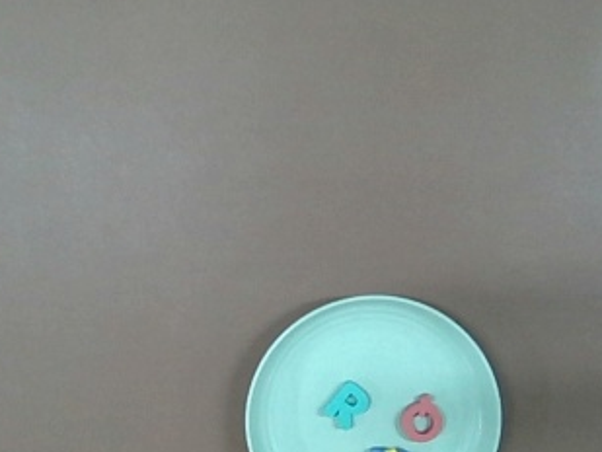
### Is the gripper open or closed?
Can't tell; no gripper is visible.

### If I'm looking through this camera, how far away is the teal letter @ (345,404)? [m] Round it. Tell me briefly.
Close to 0.59 metres.

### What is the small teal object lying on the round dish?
It is a letter R.

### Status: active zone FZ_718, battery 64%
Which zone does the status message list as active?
FZ_718

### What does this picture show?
A round mint-colored plate holding a few small objects, including letter shapes, sits on a plain brownish-grey surface.

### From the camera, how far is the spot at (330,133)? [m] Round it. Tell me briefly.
I'd estimate 0.60 metres.

